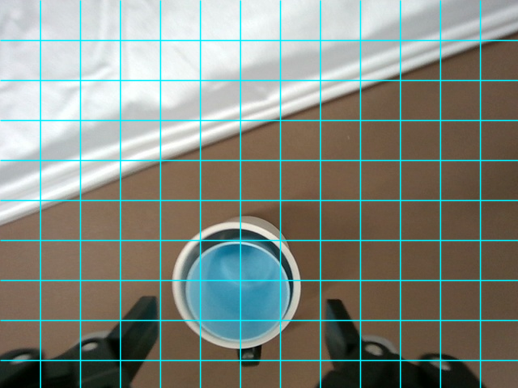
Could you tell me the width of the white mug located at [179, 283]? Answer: 3.6 in
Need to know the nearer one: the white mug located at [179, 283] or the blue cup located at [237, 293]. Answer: the white mug
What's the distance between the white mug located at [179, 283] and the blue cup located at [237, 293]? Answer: 2.7 in
